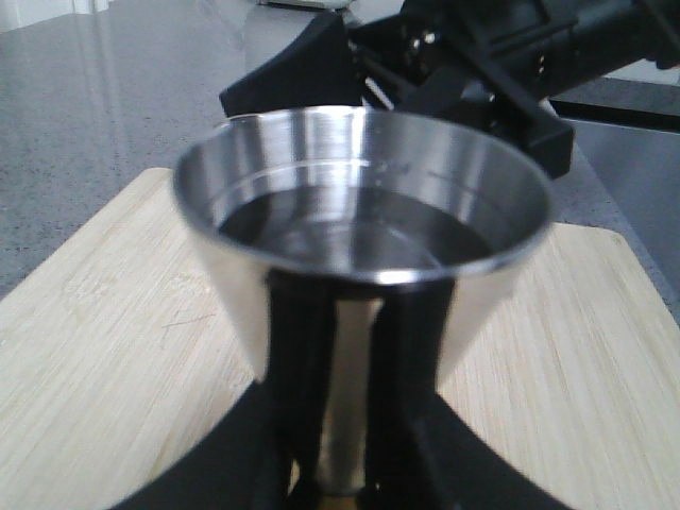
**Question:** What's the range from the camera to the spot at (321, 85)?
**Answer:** approx. 10.0 in

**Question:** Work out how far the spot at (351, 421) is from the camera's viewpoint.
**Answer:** approx. 2.5 in

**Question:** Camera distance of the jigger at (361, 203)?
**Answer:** approx. 3.4 in

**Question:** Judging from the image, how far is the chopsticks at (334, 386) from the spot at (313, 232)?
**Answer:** not in this picture

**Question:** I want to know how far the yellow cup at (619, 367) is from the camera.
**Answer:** no yellow cup visible

